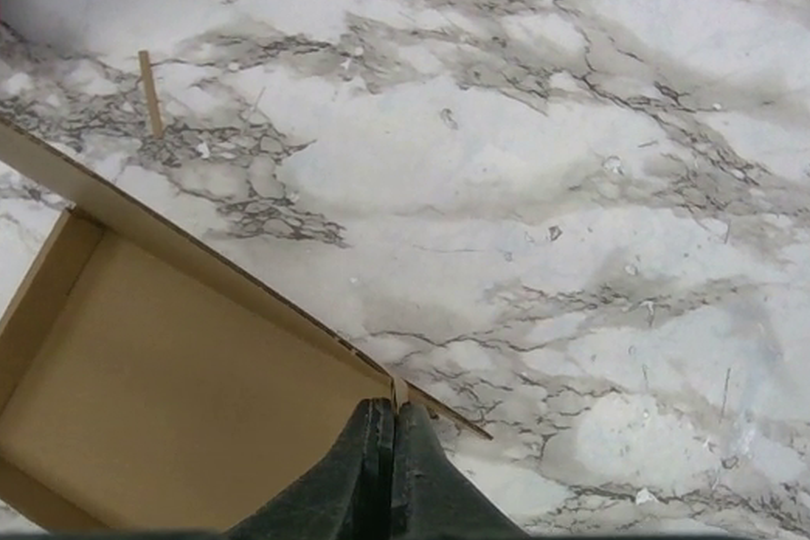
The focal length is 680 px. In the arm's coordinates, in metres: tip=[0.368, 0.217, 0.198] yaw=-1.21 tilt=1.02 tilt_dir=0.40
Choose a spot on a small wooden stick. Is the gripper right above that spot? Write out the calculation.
Small wooden stick: at (145, 62)
Spot straight below the gripper: (439, 424)
Gap right in the image ~ -0.155 m
Gap up in the image ~ 0.192 m
Image right, in the arm's axes = (cos(yaw), sin(yaw)) = (cos(-1.21), sin(-1.21)) = (0.353, -0.936)
Image up, in the arm's axes = (-sin(yaw), cos(yaw)) = (0.936, 0.353)
Move = gap right * image right + gap up * image up = -0.155 * (0.353, -0.936) + 0.192 * (0.936, 0.353) = (0.125, 0.213) m
New position = tip + move = (0.368, 0.217) + (0.125, 0.213) = (0.493, 0.430) m
Distance to move = sqrt(0.125**2 + 0.213**2) = 0.247 m
Lined up (within 0.02 m)? 0.247 >= 0.02, so no
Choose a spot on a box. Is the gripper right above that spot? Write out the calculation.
Box: at (163, 390)
Spot straight below the gripper: (439, 424)
Gap right in the image ~ -0.137 m
Gap up in the image ~ 0.017 m
Image right, in the arm's axes = (cos(yaw), sin(yaw)) = (cos(-1.21), sin(-1.21)) = (0.353, -0.936)
Image up, in the arm's axes = (-sin(yaw), cos(yaw)) = (0.936, 0.353)
Move = gap right * image right + gap up * image up = -0.137 * (0.353, -0.936) + 0.017 * (0.936, 0.353) = (-0.032, 0.134) m
New position = tip + move = (0.368, 0.217) + (-0.032, 0.134) = (0.336, 0.351) m
Distance to move = sqrt((-0.032)**2 + 0.134**2) = 0.138 m
Lined up (within 0.02 m)? 0.138 >= 0.02, so no
